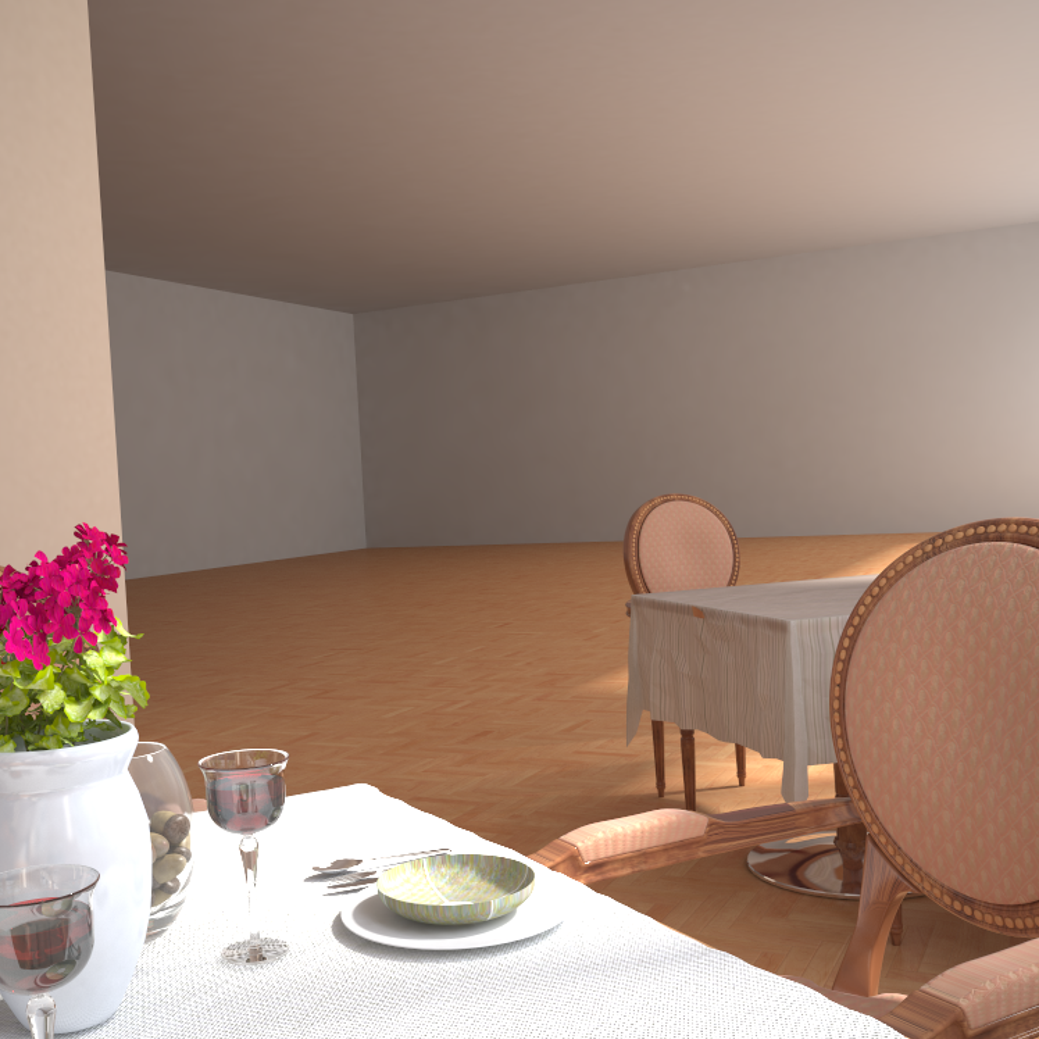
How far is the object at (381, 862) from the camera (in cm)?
103.7
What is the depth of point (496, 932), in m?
0.905
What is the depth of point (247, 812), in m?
0.814
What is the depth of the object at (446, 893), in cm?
90.6
